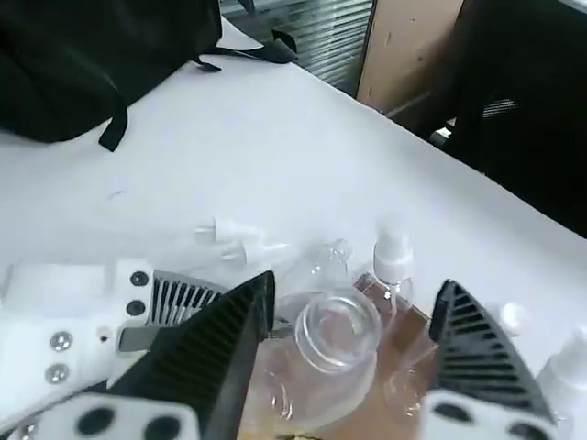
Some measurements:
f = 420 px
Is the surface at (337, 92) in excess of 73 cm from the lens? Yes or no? No.
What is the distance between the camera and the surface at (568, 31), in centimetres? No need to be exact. Looking through the camera, the surface at (568, 31) is about 42 cm away.
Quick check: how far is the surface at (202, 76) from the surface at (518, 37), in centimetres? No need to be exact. The distance separating the surface at (202, 76) and the surface at (518, 37) is roughly 39 cm.
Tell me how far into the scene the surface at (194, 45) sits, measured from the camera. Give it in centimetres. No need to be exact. Along the camera's viewing axis, the surface at (194, 45) is 58 cm out.
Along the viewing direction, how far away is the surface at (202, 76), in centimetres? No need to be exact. In camera coordinates, the surface at (202, 76) has a depth of 57 cm.
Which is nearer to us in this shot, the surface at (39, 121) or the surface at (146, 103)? Comparing the surface at (39, 121) and the surface at (146, 103), the smaller distance from the camera belongs to the surface at (39, 121).
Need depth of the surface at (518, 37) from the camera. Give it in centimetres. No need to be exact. The surface at (518, 37) sits 46 cm from the camera.
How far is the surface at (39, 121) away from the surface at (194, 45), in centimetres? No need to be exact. Between the surface at (39, 121) and the surface at (194, 45), the distance is 24 cm.
